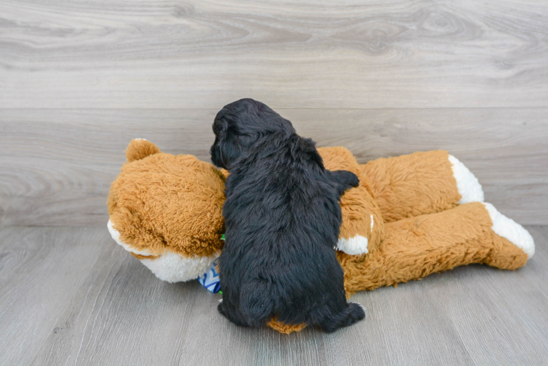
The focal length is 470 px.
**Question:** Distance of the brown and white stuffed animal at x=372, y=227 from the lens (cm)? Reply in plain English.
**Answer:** The brown and white stuffed animal at x=372, y=227 appears at a camera distance of 65 cm.

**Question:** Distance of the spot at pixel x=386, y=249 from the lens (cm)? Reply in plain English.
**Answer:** The spot at pixel x=386, y=249 appears at a camera distance of 67 cm.

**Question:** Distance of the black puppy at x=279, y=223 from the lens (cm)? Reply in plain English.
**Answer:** The black puppy at x=279, y=223 appears at a camera distance of 56 cm.

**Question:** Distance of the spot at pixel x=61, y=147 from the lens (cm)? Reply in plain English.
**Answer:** The spot at pixel x=61, y=147 appears at a camera distance of 82 cm.

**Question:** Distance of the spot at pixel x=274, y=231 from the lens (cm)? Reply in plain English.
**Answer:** The spot at pixel x=274, y=231 appears at a camera distance of 56 cm.

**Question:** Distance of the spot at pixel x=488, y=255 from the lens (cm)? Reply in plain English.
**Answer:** The spot at pixel x=488, y=255 appears at a camera distance of 71 cm.

